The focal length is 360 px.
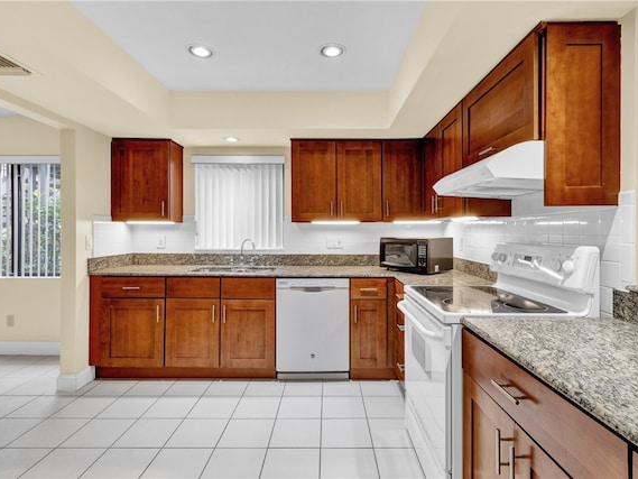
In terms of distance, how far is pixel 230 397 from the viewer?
9.03 feet

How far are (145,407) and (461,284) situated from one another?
2398 mm

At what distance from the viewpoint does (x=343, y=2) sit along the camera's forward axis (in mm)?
1875

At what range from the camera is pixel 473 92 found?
2.12 m

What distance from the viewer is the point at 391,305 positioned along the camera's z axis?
3023mm

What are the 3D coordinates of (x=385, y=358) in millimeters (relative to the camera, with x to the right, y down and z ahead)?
(559, 1000, 3015)

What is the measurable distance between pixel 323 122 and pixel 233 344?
2.03m

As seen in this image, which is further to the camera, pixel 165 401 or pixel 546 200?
pixel 165 401

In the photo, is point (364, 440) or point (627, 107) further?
point (364, 440)

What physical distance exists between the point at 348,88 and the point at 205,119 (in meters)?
1.22

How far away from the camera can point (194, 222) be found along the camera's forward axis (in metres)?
3.75

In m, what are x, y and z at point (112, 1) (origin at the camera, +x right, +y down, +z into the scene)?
(-1.05, -1.21, 1.86)

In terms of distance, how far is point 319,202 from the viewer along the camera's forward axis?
11.0 ft

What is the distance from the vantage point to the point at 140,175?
134 inches

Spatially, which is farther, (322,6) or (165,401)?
(165,401)

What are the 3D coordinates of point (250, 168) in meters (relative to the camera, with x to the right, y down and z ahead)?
(-0.70, -0.73, 3.71)

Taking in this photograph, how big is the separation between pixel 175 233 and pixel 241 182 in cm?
87

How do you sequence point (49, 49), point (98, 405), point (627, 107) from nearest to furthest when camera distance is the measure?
point (627, 107) → point (49, 49) → point (98, 405)

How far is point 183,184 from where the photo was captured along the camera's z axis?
3752 millimetres

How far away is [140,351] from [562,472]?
10.1 feet

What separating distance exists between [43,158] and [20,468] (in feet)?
9.64

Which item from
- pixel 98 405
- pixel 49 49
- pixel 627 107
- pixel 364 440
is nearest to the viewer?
pixel 627 107

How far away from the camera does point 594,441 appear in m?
0.74
